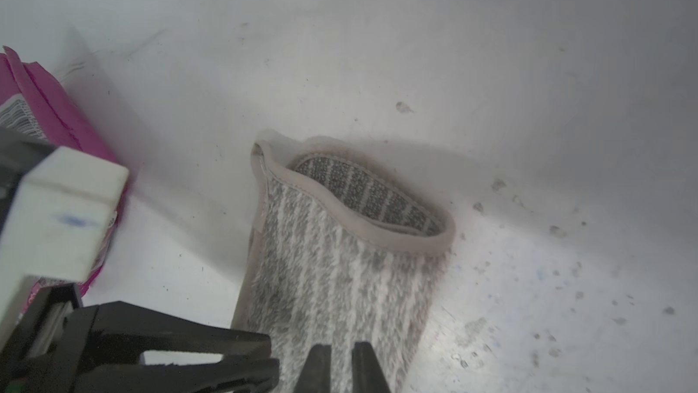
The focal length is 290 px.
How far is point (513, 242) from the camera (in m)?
0.138
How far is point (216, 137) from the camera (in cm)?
20.2
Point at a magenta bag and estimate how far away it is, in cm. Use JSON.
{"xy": [43, 98], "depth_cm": 22.1}
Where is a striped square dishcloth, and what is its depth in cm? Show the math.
Pixel: (342, 265)
Opposite edges: (288, 388), (364, 161)
Span in the image = √((364 − 288)² + (388 − 161)²) = 239 px
Physical span ≈ 14.3 cm
Depth = focal length × physical span ÷ span in the image = 290 × 14.3 ÷ 239 = 17.4 cm
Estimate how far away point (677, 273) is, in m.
0.117
